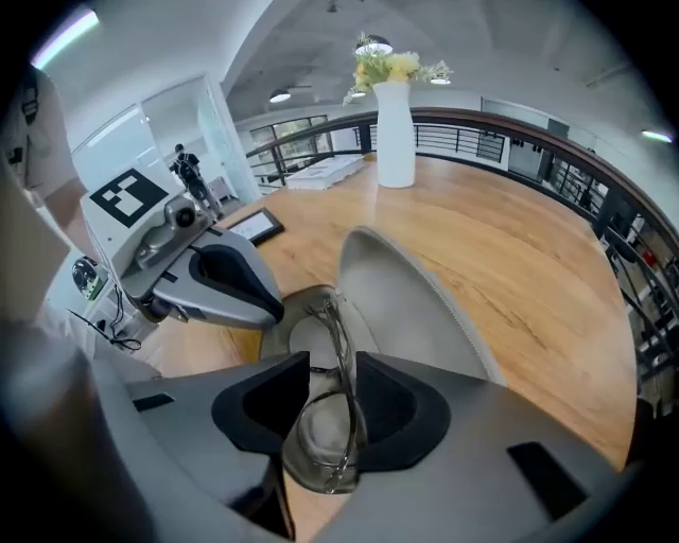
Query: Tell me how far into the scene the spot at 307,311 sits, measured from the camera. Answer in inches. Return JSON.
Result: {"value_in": 6.6}
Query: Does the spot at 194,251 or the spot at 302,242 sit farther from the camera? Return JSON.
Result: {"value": "spot at 302,242"}
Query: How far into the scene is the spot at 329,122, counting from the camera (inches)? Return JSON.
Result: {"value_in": 34.8}
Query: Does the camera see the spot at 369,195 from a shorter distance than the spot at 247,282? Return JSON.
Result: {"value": false}
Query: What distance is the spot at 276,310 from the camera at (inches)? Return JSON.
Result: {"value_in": 5.3}
